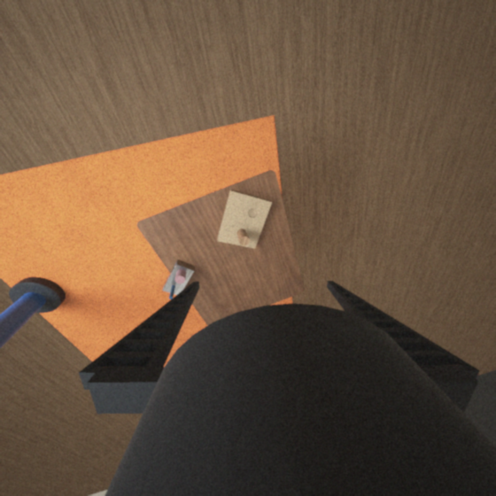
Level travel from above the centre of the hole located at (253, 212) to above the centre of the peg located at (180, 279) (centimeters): 21.8 cm
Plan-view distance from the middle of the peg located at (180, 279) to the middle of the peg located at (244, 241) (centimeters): 17.1 cm
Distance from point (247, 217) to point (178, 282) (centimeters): 21.2 cm
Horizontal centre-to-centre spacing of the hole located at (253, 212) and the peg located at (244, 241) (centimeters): 5.3 cm
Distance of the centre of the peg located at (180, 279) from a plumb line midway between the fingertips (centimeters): 22.7 cm
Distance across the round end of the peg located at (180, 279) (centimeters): 2.2 cm
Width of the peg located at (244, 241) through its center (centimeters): 2.2 cm
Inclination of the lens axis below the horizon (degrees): 59 degrees
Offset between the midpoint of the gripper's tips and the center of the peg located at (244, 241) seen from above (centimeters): 10.7 cm
